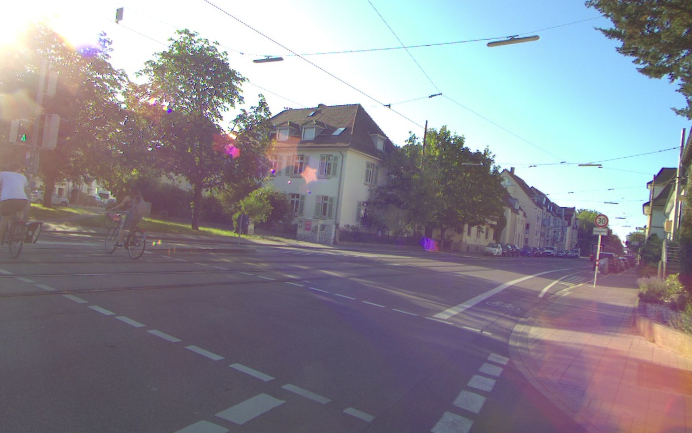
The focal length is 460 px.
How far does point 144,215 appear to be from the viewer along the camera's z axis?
11278 mm

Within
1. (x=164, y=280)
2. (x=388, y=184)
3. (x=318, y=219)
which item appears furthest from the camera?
(x=388, y=184)

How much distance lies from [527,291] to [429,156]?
32701 millimetres

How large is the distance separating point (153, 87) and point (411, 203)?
71.3 ft

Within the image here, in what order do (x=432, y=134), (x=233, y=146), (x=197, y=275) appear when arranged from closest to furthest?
1. (x=197, y=275)
2. (x=233, y=146)
3. (x=432, y=134)

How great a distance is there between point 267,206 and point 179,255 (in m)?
17.4

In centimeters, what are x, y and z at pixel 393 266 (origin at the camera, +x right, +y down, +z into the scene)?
(203, 203, 1952)

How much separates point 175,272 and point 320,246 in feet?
68.3

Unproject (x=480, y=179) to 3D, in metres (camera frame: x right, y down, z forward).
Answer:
(13.34, -3.47, 45.65)

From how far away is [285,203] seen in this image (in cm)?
3740

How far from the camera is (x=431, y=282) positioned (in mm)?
14726

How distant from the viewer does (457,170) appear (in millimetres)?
47001

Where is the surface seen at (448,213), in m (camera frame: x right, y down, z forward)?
(10.09, -0.34, 45.04)

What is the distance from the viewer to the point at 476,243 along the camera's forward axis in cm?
5927

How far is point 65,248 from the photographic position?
11.8 m

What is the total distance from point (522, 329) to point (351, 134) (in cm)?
3234

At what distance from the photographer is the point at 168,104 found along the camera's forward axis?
1109 inches

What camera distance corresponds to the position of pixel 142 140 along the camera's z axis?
2200 cm

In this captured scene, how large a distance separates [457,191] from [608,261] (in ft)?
47.1

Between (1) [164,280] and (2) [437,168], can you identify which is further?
(2) [437,168]

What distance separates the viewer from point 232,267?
12.3 meters

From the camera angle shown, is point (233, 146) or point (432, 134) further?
point (432, 134)

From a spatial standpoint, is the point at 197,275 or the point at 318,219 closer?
the point at 197,275
